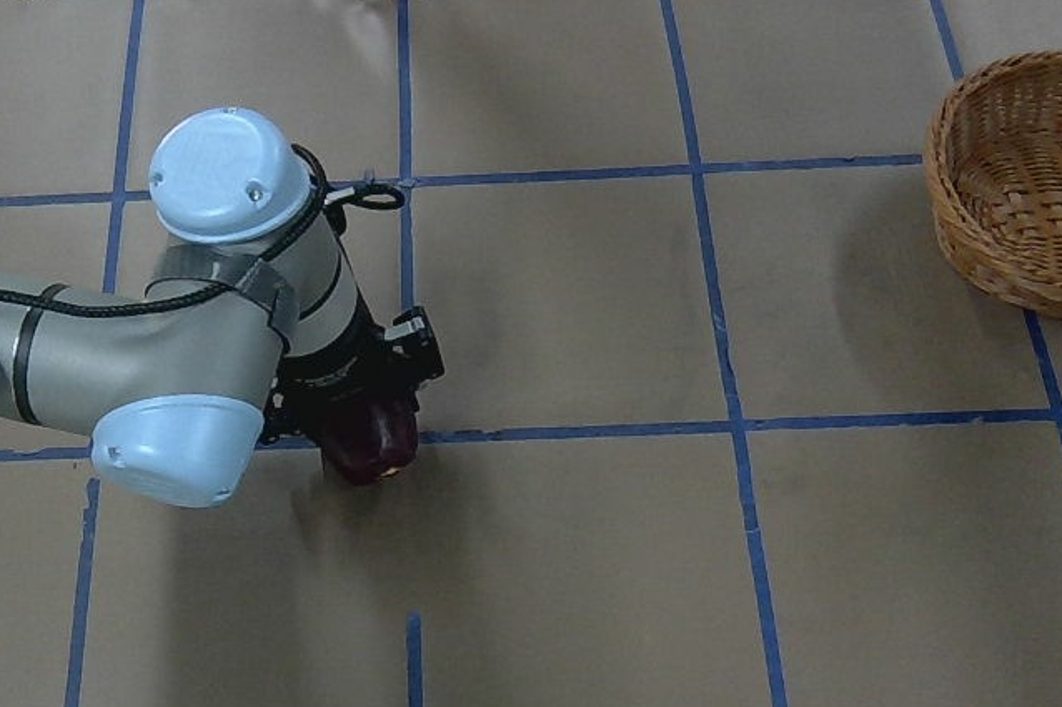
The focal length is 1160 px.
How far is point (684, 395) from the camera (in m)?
0.886
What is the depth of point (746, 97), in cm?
99.7
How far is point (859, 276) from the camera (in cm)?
91.8
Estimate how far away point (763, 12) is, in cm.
103.6
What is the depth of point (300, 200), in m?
0.590
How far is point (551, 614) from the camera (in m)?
0.824
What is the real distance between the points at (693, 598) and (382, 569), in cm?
22.2
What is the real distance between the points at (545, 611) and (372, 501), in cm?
15.0
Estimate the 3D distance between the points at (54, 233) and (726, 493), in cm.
58.8
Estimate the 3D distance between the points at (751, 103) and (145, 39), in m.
0.542
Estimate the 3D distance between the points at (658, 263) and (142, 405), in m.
0.527
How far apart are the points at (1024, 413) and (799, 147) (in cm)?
28.5
